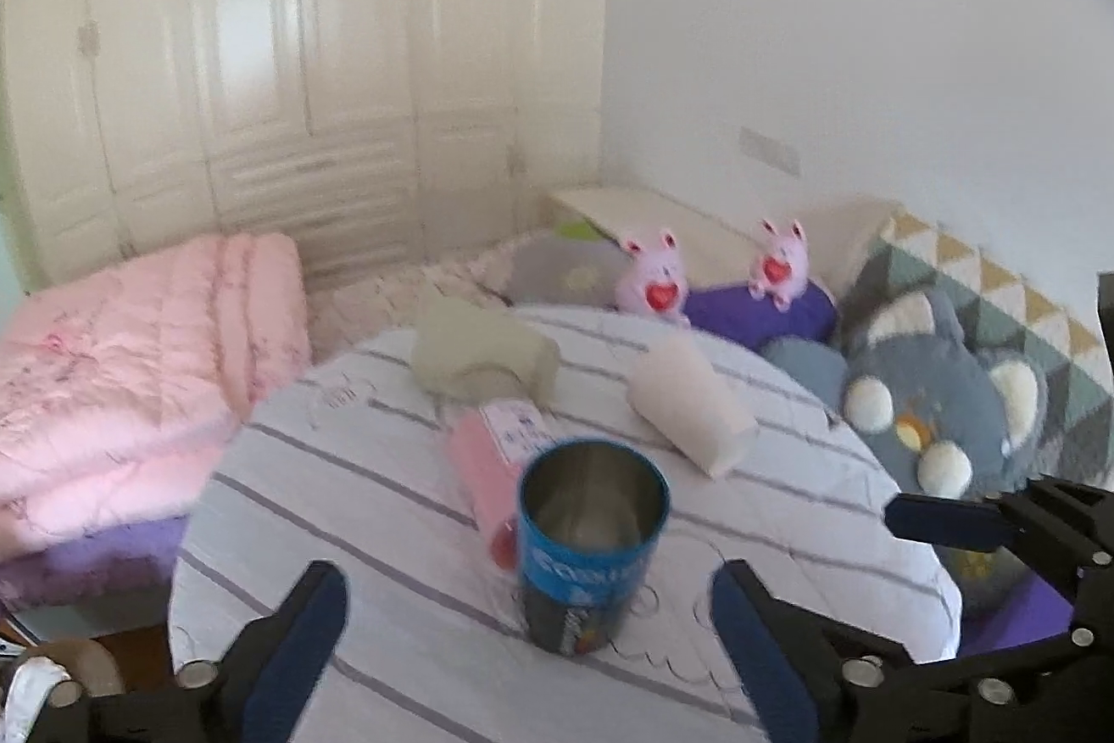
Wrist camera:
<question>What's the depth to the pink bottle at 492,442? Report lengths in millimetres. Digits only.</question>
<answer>308</answer>
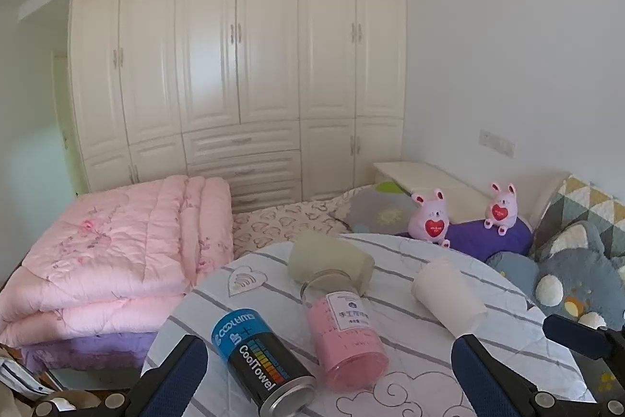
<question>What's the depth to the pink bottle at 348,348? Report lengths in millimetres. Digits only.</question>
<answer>259</answer>
